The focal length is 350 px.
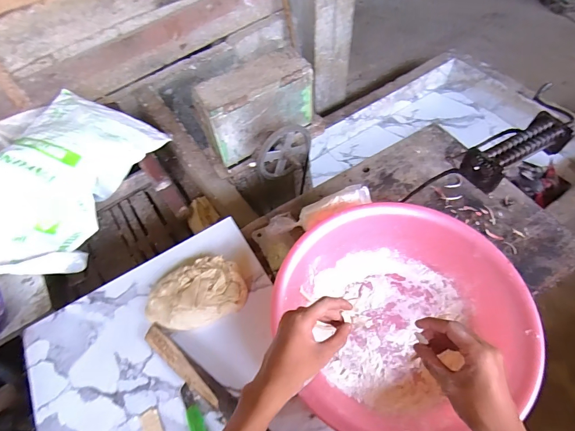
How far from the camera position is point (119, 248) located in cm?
125.2

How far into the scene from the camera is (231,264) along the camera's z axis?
28.66 inches

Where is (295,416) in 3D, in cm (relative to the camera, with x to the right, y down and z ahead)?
(1.3, 33.4, 58.1)

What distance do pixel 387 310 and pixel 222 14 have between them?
161.8 cm

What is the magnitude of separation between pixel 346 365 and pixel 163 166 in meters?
1.119

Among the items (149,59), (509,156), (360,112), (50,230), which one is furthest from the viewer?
(360,112)

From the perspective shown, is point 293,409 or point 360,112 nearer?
point 293,409

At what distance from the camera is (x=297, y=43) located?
6.176 feet

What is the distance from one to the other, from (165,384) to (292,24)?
1.794 meters

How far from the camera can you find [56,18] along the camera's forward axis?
128.1 cm

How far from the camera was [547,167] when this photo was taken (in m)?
1.783

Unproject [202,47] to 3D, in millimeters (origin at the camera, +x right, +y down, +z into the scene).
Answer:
(-422, -832, 1727)

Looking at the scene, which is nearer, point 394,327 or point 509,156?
point 509,156

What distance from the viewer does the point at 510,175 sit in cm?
179.3

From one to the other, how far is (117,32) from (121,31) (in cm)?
1.6

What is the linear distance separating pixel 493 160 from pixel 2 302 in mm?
1180

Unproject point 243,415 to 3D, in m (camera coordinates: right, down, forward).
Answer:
(-0.048, 0.220, 0.384)

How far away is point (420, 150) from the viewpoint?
2.980 feet

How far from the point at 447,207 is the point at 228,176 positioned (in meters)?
0.664

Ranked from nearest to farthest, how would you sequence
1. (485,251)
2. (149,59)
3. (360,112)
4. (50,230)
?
(485,251) → (50,230) → (149,59) → (360,112)

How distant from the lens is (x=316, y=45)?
5.956ft

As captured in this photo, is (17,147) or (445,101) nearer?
(17,147)

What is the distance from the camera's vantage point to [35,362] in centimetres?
68.0
